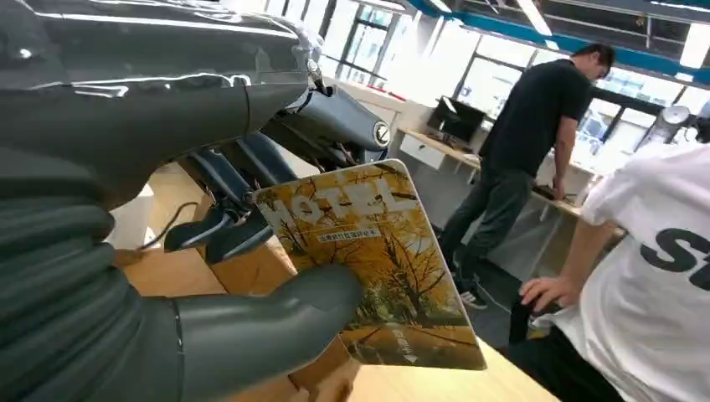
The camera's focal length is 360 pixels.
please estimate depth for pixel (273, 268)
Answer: ~250 millimeters
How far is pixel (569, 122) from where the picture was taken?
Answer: ~1782 millimeters
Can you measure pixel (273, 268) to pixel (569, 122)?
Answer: ~1943 millimeters
